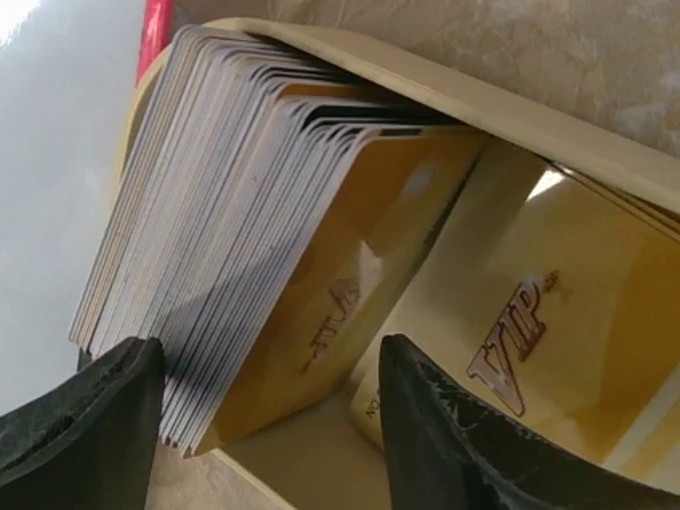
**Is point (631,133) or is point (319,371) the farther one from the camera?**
Point (319,371).

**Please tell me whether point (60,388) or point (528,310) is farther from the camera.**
Point (528,310).

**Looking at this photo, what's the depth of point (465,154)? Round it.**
About 14 cm.

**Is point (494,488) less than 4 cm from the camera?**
No.

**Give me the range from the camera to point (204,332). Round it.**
About 14 cm.

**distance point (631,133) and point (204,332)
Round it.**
About 10 cm.

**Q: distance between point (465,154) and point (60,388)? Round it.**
About 9 cm.

